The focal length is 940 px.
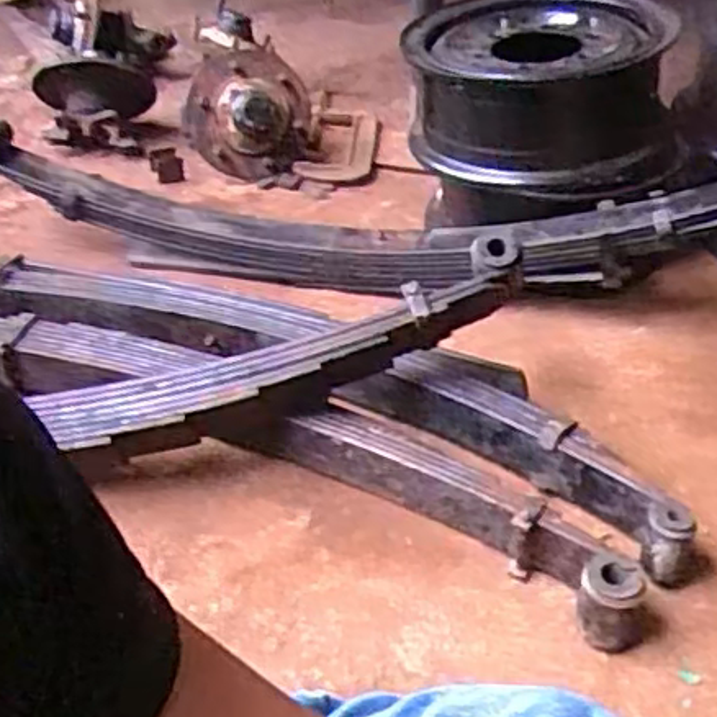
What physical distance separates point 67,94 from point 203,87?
0.286m

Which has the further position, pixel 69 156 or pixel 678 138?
pixel 69 156

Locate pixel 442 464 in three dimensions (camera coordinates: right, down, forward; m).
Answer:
(0.096, 0.119, 1.075)

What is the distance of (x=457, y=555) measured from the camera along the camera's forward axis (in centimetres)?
105.7

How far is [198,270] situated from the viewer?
1518 millimetres

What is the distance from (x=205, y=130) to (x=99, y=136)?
0.746 feet

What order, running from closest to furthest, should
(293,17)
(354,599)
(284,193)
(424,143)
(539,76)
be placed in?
1. (354,599)
2. (539,76)
3. (424,143)
4. (284,193)
5. (293,17)

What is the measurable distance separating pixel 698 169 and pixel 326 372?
67.0 cm

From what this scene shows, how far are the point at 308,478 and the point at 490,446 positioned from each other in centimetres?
22.5

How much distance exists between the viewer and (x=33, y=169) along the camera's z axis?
1.495 meters

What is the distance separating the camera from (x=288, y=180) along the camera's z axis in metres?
1.744

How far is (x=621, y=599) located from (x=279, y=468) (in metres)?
0.450

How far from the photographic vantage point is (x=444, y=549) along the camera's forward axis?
1062 mm

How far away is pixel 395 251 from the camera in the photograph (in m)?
1.413

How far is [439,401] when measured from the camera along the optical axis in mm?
1160

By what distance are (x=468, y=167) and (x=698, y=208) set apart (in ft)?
1.116

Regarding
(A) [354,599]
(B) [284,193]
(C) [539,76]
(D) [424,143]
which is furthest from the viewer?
(B) [284,193]

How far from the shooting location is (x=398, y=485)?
110.1 centimetres

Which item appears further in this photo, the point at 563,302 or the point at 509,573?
the point at 563,302

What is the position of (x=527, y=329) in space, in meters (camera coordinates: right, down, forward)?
(0.253, -0.043, 1.403)

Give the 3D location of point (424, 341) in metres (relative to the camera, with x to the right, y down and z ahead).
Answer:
(0.078, -0.020, 1.114)

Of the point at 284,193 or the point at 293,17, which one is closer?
the point at 284,193

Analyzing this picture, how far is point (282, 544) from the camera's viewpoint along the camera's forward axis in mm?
1088
